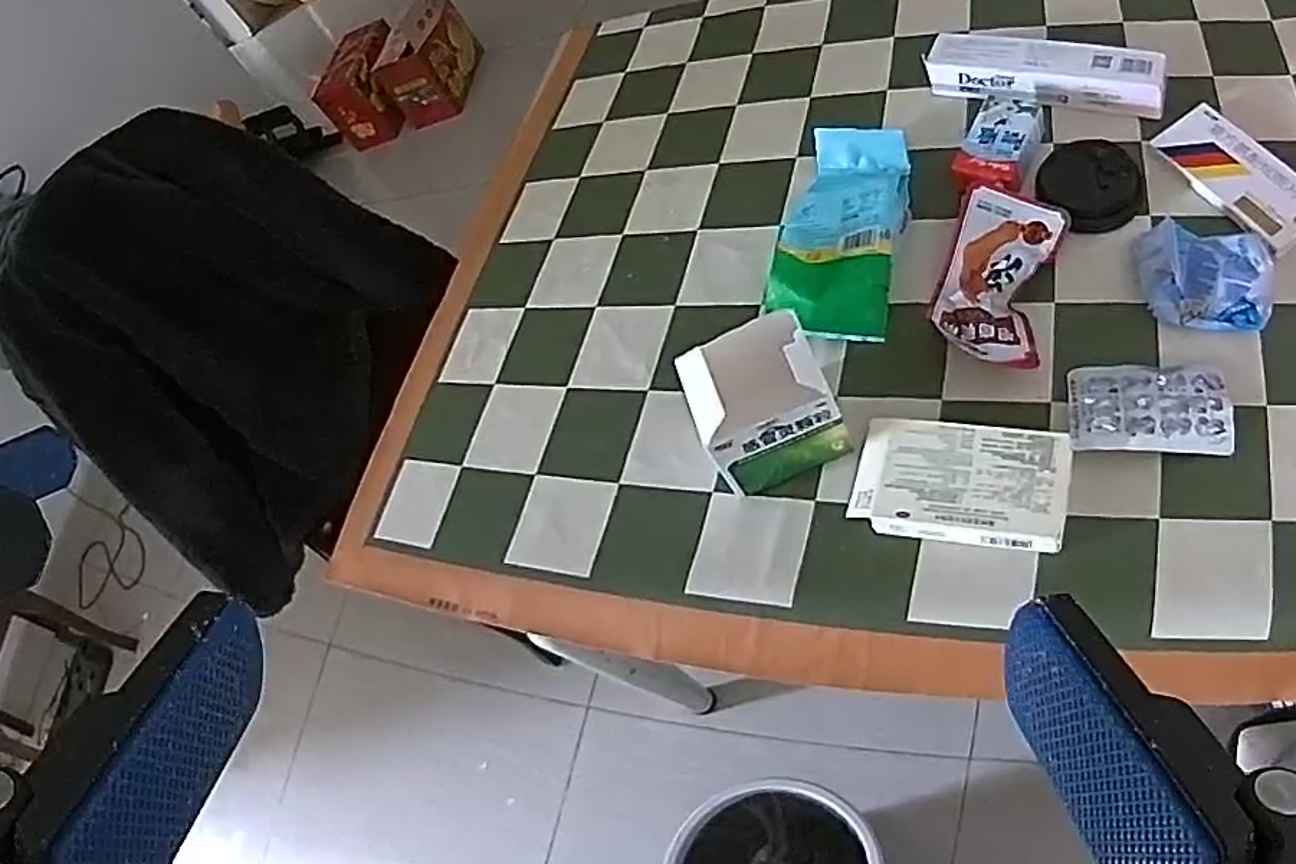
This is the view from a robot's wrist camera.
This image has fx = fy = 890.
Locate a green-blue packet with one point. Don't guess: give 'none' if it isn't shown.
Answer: (x=843, y=240)
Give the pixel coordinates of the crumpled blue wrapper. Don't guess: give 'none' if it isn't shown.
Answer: (x=1203, y=273)
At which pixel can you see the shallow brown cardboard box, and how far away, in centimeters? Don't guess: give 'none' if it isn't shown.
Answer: none
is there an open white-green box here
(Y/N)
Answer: Y.
